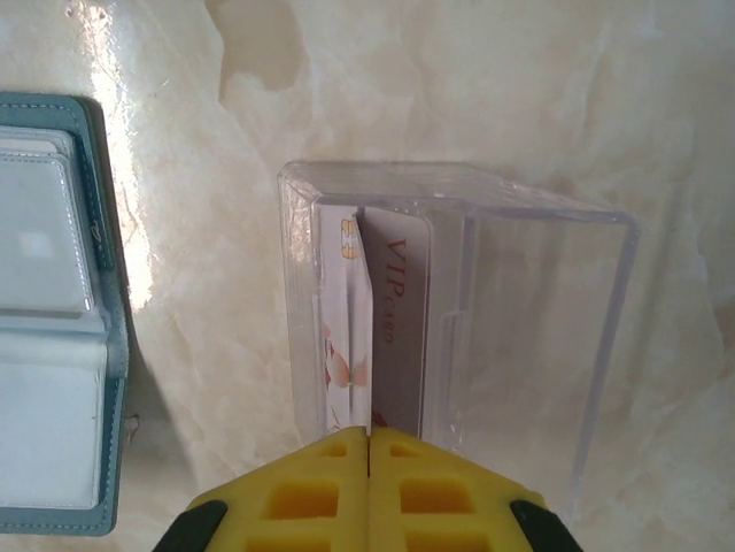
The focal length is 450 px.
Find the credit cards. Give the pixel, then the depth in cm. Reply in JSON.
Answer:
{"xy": [402, 334], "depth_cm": 12.3}

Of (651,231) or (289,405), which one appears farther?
(289,405)

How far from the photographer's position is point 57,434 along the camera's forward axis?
0.169 m

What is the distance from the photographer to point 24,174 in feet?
0.459

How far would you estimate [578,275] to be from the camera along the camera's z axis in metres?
0.158

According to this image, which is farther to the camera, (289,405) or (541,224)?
(289,405)

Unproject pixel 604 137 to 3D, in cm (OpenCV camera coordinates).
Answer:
(7.5, -4.5, 14.1)

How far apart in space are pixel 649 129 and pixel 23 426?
0.797 ft

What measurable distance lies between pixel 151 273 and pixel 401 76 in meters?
0.110

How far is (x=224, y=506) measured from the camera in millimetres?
62

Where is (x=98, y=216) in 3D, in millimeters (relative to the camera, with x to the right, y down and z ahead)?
(-91, -22, 152)

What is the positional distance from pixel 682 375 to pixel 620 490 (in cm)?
6.0

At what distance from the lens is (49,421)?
0.551ft

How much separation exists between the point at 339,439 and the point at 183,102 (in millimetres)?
115

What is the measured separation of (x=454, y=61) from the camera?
0.135 meters

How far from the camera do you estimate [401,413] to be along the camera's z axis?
0.419 feet

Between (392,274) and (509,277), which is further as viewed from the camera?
(509,277)

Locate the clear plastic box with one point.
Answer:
(540, 299)

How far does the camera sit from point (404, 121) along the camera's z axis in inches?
5.56
